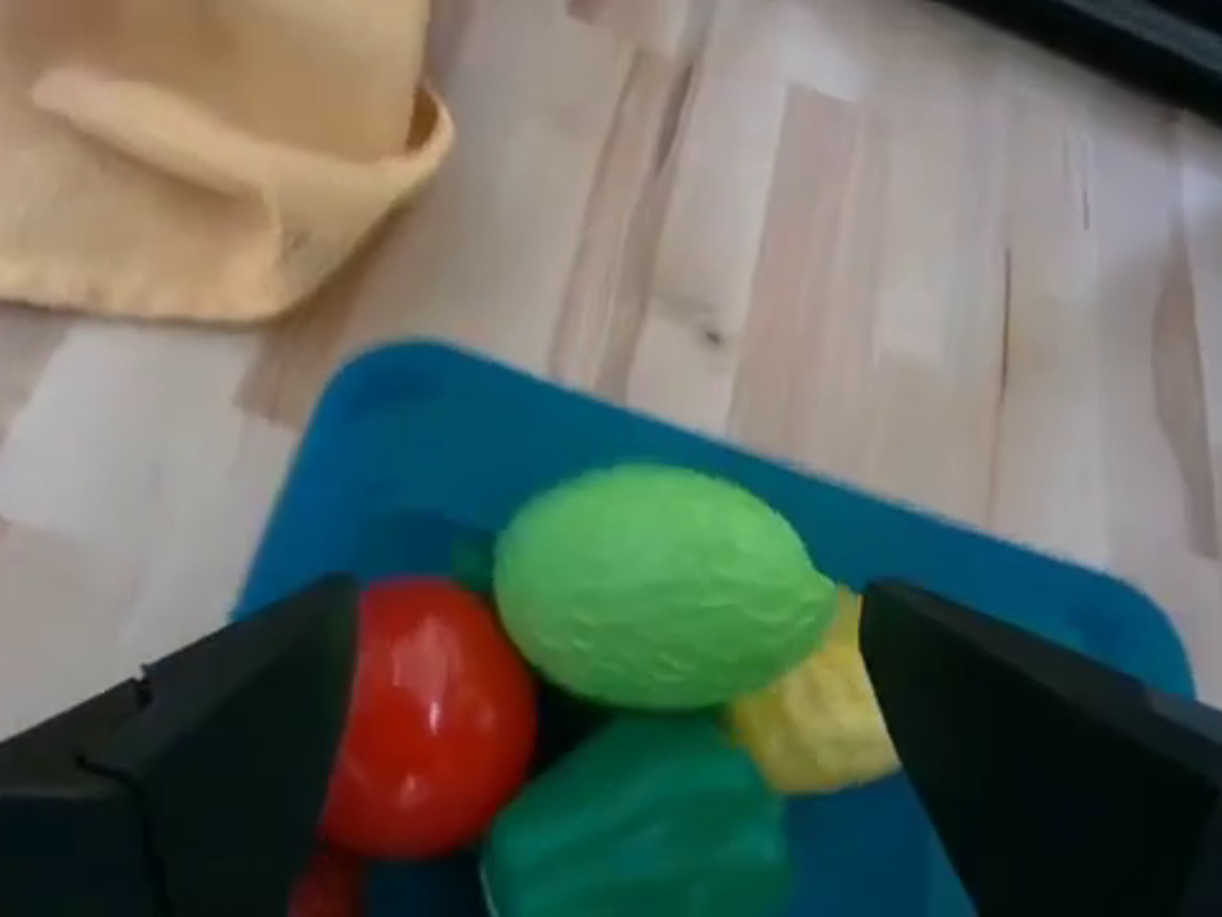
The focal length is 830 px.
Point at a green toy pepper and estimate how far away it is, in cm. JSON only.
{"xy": [642, 831], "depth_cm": 14.7}
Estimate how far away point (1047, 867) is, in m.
0.074
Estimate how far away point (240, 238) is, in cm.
22.8
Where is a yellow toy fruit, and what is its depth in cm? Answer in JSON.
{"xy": [805, 724], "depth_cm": 16.5}
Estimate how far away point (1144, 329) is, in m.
0.322
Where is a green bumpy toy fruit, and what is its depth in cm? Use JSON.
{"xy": [665, 594], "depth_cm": 15.1}
